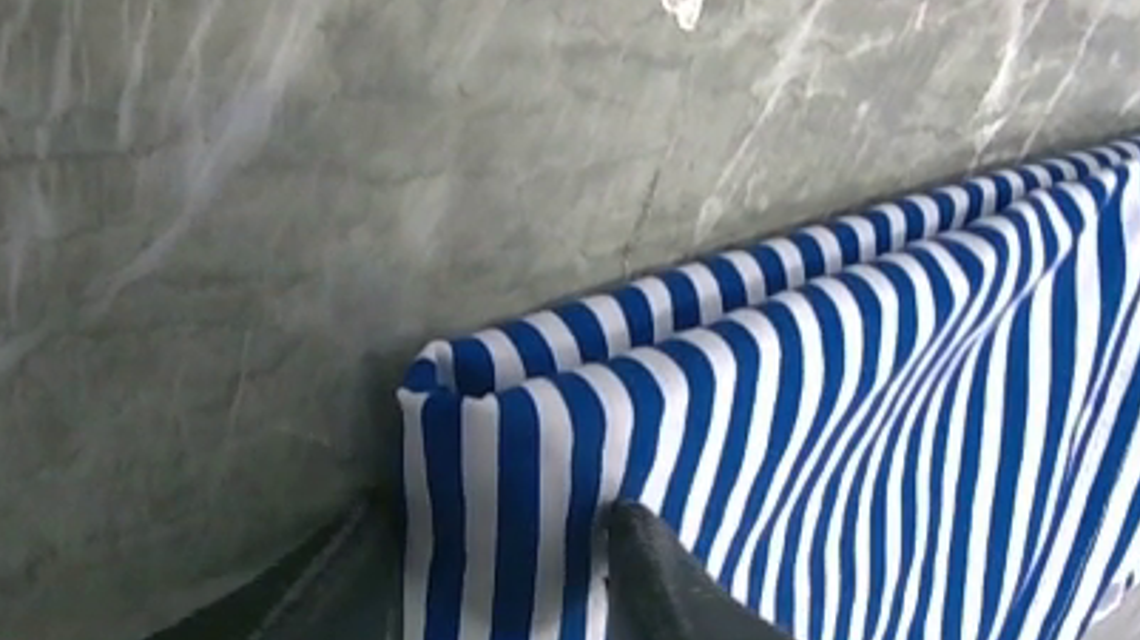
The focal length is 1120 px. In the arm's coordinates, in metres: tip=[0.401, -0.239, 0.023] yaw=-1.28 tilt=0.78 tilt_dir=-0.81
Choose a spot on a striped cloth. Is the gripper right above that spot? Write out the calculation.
Striped cloth: pixel (902, 416)
Going straight down, the gripper lands at: (492, 520)
Offset right in the picture ~ 0.088 m
Offset up in the picture ~ -0.017 m, ignoring height (the point only appears above the landing spot because of the viewpoint)
Picture right, in the arm's axes = (cos(yaw), sin(yaw)) = (cos(-1.28), sin(-1.28)) = (0.287, -0.958)
Picture up, in the arm's axes = (-sin(yaw), cos(yaw)) = (0.958, 0.287)
Move = offset right * picture right + offset up * picture up = 0.088 * (0.287, -0.958) + (-0.017) * (0.958, 0.287) = (0.009, -0.089) m
Target = tip + move = (0.401, -0.239) + (0.009, -0.089) = (0.410, -0.328) m
Distance to move = sqrt(0.009**2 + (-0.089)**2) = 0.089 m
Lined up (within 0.02 m)? 0.089 >= 0.02, so no
